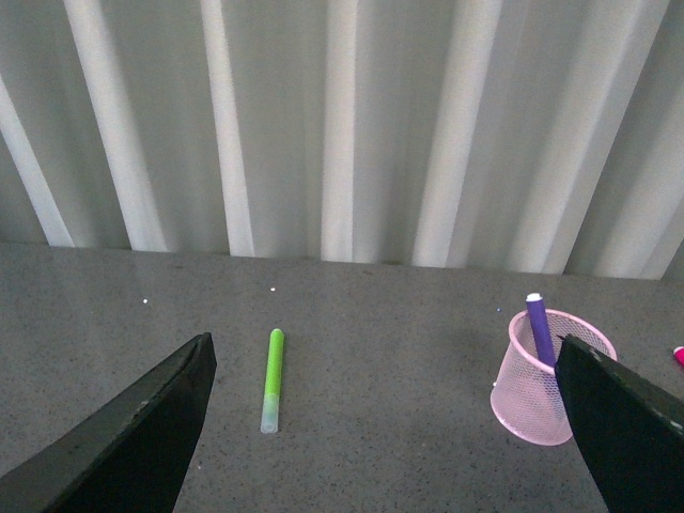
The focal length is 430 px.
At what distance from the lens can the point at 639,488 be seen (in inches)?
2.98

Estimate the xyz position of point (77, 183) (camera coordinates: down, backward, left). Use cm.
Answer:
(-11.9, -63.9, 40.0)

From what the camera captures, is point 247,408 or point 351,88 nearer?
point 247,408

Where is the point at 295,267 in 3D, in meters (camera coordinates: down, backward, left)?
(0.008, -0.653, 0.070)

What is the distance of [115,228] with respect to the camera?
27.54 inches

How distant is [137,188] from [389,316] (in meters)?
0.399

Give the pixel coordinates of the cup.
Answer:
[547,378]

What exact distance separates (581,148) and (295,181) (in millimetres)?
394

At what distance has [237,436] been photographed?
392 mm

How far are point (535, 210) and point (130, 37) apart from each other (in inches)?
23.20

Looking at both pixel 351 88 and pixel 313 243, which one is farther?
pixel 313 243

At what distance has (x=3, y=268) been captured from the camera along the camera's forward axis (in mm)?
617

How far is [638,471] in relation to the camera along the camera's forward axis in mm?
76

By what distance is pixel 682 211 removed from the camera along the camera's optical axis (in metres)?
0.605

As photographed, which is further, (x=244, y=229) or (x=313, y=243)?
(x=313, y=243)

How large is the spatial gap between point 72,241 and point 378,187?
48.4 cm

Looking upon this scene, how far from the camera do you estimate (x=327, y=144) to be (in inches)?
22.79

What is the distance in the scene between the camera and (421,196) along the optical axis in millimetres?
636
